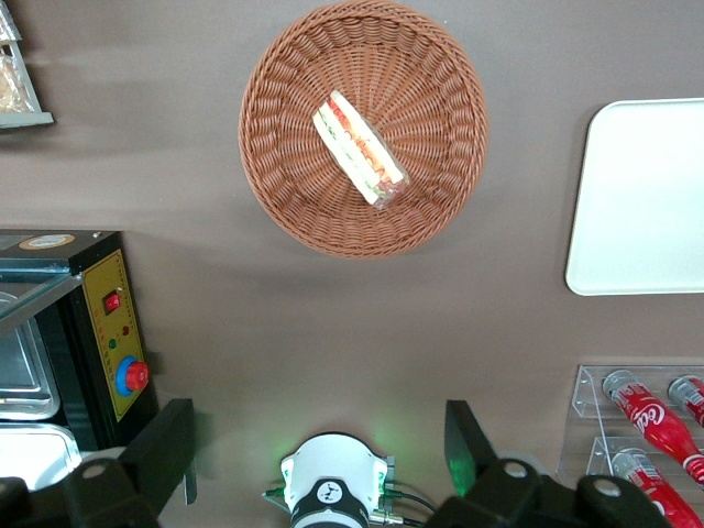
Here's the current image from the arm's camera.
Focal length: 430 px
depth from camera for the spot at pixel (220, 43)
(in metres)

0.517 metres

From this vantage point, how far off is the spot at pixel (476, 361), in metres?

0.678 metres

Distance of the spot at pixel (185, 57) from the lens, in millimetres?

524 millimetres

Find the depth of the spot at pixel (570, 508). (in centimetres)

9.7 centimetres

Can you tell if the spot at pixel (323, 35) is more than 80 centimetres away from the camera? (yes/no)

no

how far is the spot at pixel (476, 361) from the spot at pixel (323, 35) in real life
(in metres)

0.510 metres

